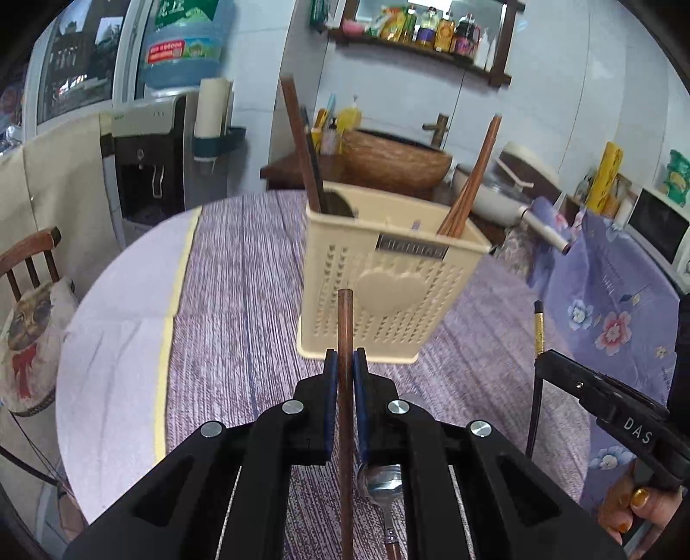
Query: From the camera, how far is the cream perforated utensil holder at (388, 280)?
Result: 19.4 centimetres from the camera.
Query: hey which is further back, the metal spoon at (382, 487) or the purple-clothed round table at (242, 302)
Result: That would be the purple-clothed round table.
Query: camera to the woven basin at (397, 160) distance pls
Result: Approximately 67.2 centimetres.
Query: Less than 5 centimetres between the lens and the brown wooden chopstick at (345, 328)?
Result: no
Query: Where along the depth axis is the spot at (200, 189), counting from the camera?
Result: 68.5 centimetres from the camera.
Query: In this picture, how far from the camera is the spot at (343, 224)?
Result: Depth: 16.1 centimetres.
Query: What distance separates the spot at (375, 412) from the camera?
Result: Estimated at 7.6 centimetres.
